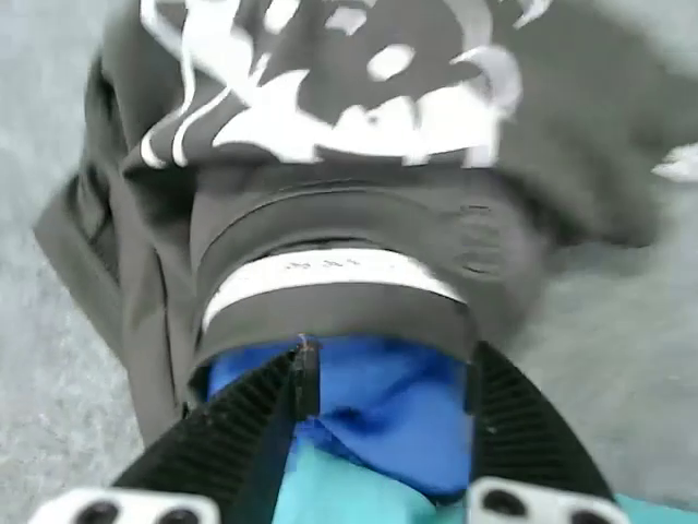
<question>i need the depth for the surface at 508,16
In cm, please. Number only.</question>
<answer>18.9</answer>
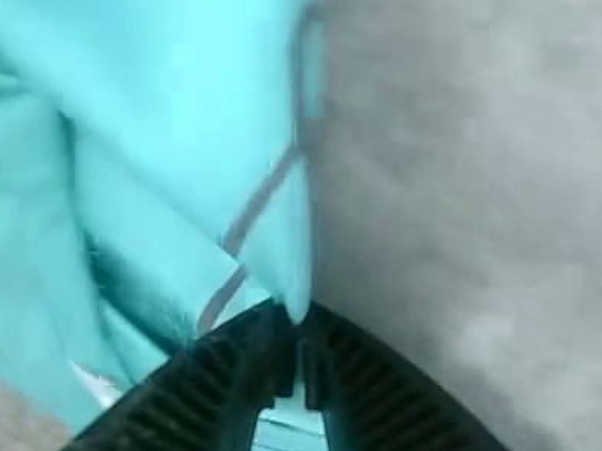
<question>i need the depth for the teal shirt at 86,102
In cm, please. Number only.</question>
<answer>16.2</answer>
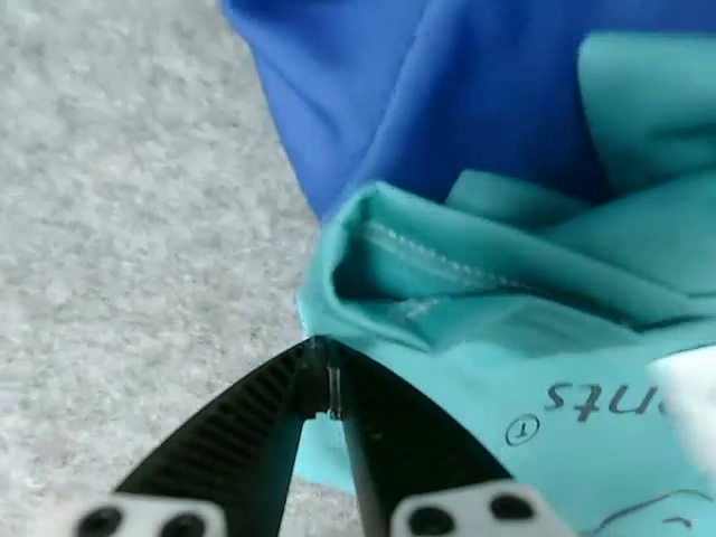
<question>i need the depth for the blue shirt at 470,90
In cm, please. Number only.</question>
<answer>10.2</answer>
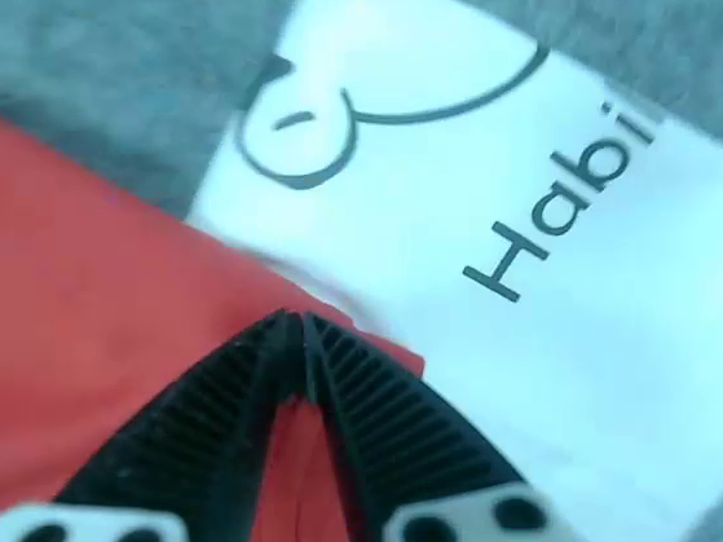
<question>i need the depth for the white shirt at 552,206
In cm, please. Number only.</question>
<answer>15.7</answer>
